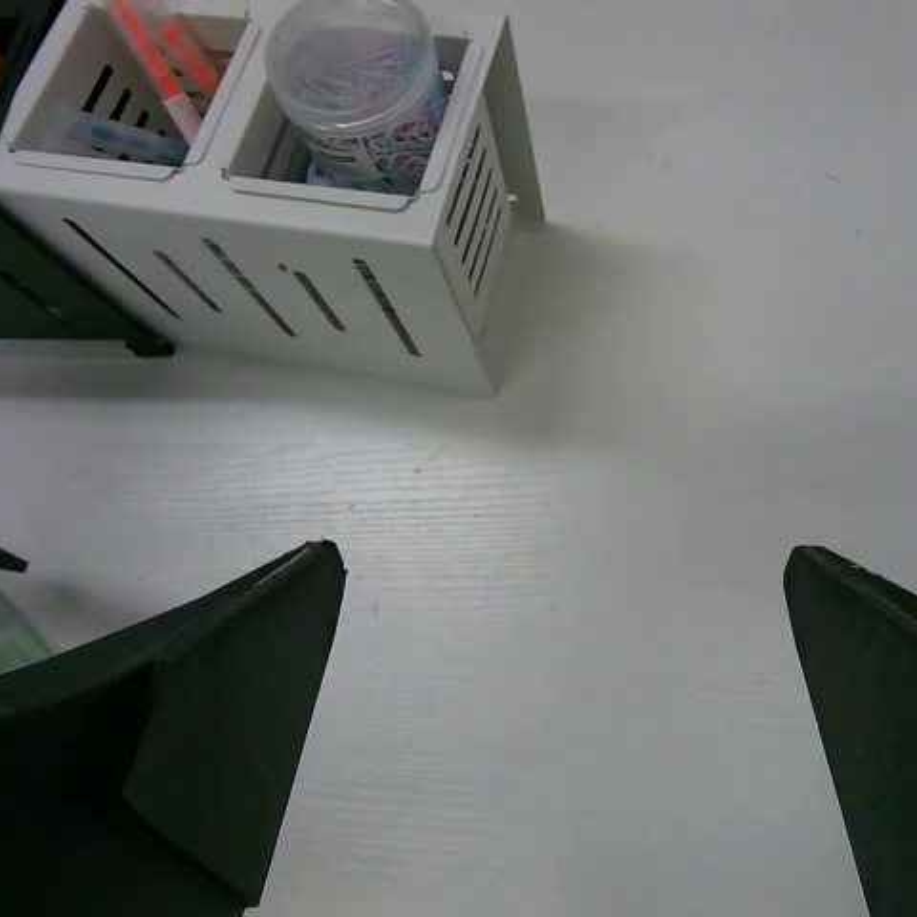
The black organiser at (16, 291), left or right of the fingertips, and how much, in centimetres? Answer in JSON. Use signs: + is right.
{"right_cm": -24.8}
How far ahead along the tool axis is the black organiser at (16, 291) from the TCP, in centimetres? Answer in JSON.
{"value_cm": 19.5}
